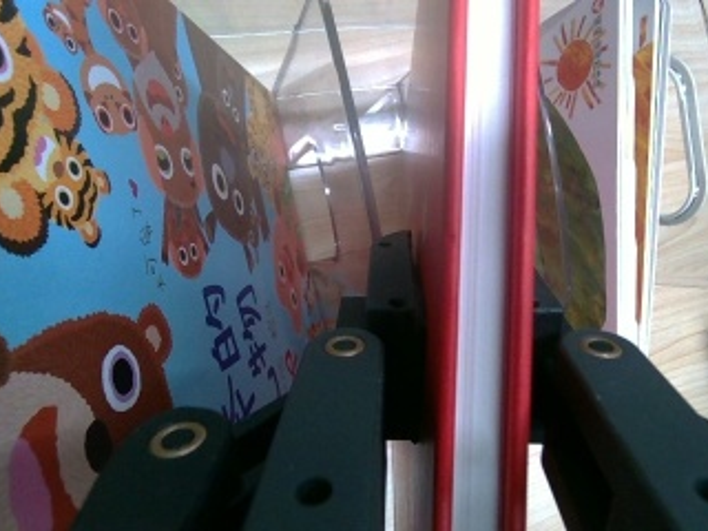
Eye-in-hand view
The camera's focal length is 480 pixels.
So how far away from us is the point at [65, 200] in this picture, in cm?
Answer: Roughly 8.2cm.
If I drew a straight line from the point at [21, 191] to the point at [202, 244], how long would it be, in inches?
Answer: Roughly 2.5in.
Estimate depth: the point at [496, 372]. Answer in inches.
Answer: Roughly 2.7in.
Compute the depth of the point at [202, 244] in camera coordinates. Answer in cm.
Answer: Roughly 13.5cm.
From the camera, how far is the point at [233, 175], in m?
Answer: Roughly 0.172m.
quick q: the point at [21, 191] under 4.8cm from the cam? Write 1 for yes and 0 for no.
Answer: 0
